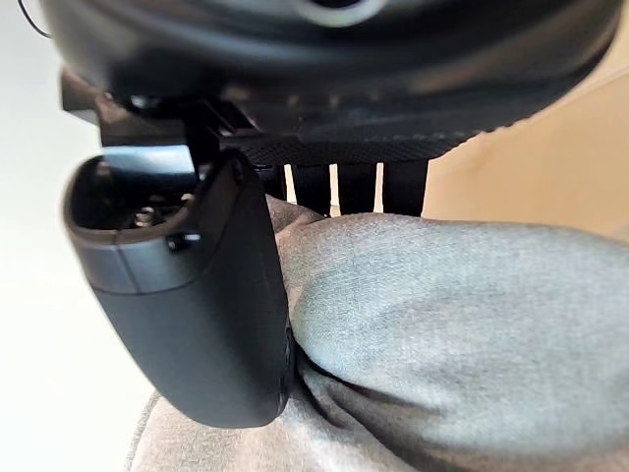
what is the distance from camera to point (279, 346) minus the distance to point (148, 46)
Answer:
The camera's distance to point (279, 346) is greater than its distance to point (148, 46) by 3.8 centimeters.
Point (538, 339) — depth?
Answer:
The image puts point (538, 339) at a depth of 8.6 centimeters.
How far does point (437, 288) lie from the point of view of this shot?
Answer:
Point (437, 288) appears at a camera distance of 8.8 centimeters.
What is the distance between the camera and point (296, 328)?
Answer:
Along the camera's viewing axis, point (296, 328) is 9.2 centimeters out.
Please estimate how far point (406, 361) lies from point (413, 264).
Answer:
From point (406, 361) to point (413, 264) it is 2.8 centimeters.
